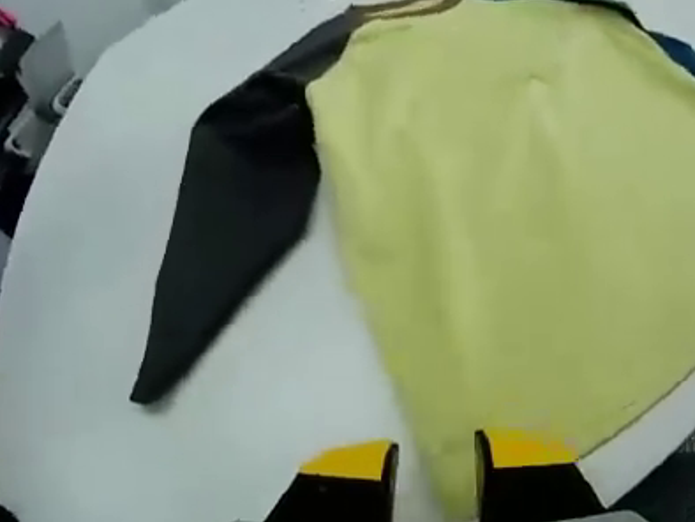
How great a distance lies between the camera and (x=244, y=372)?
176 mm

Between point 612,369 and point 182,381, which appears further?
point 182,381

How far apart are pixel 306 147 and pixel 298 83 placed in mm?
62

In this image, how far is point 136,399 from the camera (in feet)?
0.588

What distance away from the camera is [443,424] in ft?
0.456

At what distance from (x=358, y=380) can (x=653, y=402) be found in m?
0.135

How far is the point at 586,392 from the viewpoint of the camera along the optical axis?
12.7 cm

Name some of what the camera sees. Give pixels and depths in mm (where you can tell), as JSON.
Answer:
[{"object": "dark grey sleeve", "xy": [233, 216], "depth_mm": 228}, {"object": "white table", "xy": [74, 357]}]

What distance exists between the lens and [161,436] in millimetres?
168

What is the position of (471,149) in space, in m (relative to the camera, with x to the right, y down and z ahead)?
(0.072, -0.068, 0.207)

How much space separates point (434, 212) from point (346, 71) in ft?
0.536

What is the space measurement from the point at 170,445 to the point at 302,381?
8.6 centimetres

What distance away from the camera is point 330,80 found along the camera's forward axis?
0.268 metres

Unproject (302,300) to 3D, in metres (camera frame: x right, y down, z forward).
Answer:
(-0.023, 0.020, 0.188)

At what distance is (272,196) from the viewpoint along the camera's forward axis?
8.92 inches

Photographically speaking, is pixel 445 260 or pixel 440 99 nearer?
pixel 445 260

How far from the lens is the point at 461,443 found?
0.133 meters

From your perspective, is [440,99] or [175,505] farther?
[440,99]
